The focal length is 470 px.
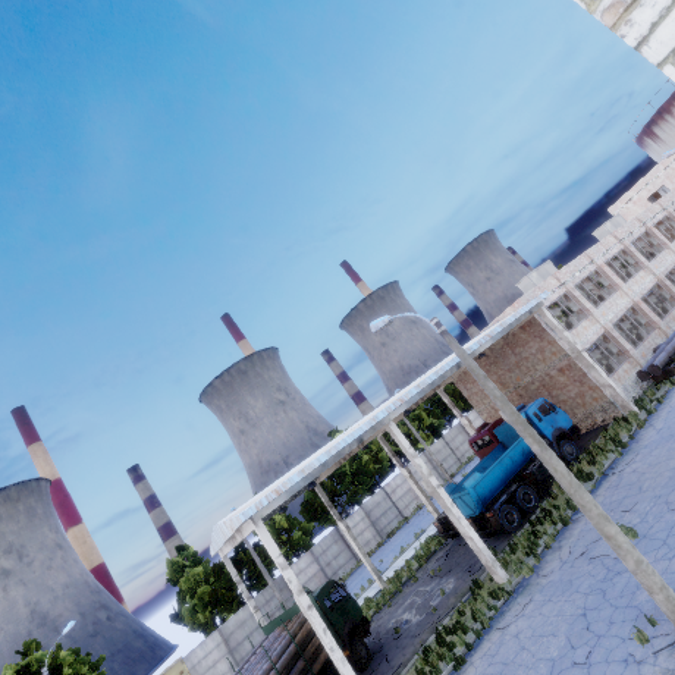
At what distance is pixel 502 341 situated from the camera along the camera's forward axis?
32182 millimetres

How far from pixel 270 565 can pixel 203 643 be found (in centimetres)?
832

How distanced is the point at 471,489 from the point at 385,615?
29.5 feet

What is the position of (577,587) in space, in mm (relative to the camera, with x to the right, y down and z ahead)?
(7739, 7945, 15679)

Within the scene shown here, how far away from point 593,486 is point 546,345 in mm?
10211

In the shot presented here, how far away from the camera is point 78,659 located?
47.1 metres

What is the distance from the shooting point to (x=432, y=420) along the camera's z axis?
183 ft

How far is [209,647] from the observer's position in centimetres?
3809

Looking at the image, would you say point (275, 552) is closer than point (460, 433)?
Yes

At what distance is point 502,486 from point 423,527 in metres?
15.8

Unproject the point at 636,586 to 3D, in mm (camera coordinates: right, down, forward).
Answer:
(8387, 6885, 13632)

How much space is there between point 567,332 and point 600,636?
17.9m

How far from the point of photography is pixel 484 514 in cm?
2416

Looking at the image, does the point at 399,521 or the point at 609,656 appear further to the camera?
the point at 399,521

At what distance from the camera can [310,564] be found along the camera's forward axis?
140 ft

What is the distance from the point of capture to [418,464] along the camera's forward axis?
20916 millimetres

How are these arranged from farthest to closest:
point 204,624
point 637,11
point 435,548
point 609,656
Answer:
point 204,624 > point 435,548 > point 609,656 > point 637,11

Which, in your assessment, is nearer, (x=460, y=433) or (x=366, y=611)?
(x=366, y=611)

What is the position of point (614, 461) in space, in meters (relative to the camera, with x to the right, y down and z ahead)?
(13.22, 5.80, 22.71)

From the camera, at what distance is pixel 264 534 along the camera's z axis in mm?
17909

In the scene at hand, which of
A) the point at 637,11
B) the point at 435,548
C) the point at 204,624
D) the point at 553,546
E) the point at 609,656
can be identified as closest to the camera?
the point at 637,11

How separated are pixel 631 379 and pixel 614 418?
3522mm

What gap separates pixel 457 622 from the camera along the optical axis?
19029 mm
